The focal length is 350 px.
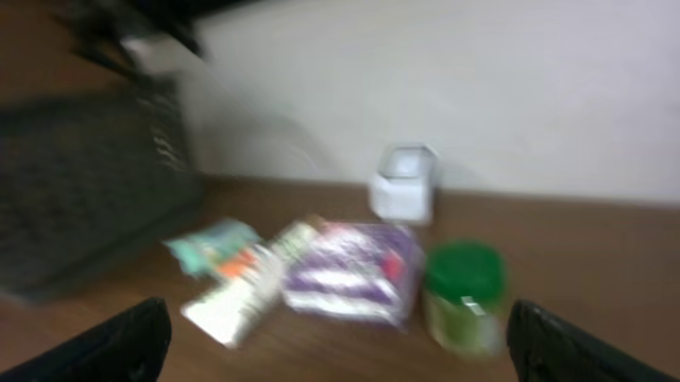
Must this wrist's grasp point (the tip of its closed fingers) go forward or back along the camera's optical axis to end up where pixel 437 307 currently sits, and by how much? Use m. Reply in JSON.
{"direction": "forward", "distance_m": 0.205}

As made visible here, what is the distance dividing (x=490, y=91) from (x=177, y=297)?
55.1cm

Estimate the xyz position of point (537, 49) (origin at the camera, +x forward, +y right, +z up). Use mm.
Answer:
(492, 288, 202)

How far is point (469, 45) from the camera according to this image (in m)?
0.533

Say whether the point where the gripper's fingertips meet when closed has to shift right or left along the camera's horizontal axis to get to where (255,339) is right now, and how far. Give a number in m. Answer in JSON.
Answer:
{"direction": "left", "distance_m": 0.087}

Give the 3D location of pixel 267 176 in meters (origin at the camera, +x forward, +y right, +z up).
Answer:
(0.877, -0.177, 0.033)

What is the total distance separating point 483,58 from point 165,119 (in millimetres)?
553

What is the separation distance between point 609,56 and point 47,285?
84.5 cm

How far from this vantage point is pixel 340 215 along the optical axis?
0.607 m

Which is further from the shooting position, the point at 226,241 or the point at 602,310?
the point at 226,241

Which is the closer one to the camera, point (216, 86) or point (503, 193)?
point (503, 193)

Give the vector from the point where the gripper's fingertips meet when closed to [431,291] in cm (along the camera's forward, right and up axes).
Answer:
(20.3, 8.2, -5.3)

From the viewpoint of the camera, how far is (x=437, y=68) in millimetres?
571

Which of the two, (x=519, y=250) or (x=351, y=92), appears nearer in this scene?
(x=519, y=250)

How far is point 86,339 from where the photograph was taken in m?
0.068

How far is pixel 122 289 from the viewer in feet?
1.625

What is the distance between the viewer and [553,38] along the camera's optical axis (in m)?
0.478

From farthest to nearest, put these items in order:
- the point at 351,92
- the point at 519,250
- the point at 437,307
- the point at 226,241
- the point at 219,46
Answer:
the point at 219,46 > the point at 351,92 > the point at 226,241 > the point at 519,250 > the point at 437,307

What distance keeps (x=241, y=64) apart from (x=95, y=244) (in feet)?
1.538

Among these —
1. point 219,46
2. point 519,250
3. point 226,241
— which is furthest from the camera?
point 219,46

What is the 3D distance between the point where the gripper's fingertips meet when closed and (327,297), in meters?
0.278

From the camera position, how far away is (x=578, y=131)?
1.658 feet

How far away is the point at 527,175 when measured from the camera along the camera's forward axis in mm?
566

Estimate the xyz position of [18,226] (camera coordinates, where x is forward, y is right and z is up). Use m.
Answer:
(0.452, -0.421, -0.049)

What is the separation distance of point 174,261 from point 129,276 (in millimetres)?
68

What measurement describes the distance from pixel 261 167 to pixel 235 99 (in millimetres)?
176

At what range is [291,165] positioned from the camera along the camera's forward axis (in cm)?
81.9
